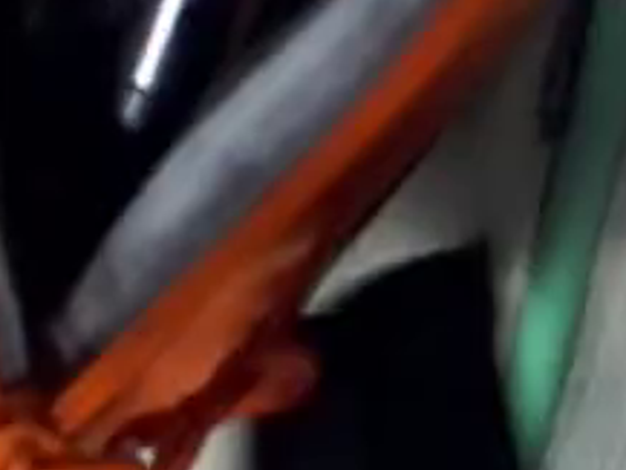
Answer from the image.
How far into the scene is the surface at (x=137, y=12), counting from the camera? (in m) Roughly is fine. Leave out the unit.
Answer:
0.15
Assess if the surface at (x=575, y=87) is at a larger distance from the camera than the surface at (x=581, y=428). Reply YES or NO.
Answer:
NO
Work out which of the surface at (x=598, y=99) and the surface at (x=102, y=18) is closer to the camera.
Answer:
surface at (x=102, y=18)
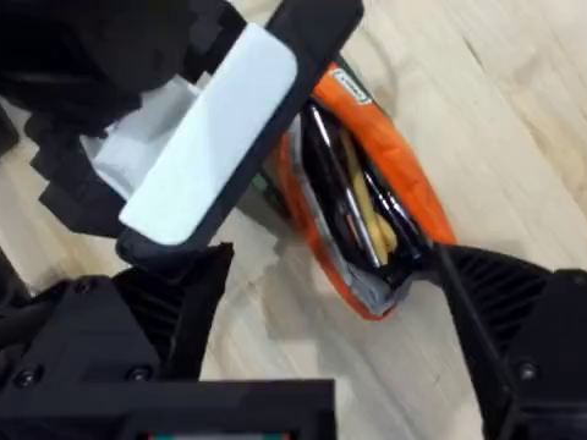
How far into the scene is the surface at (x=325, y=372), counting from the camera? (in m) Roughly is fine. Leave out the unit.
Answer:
0.39
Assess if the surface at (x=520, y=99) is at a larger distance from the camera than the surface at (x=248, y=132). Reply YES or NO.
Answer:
YES
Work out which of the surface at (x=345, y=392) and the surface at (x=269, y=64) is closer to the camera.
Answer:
surface at (x=269, y=64)
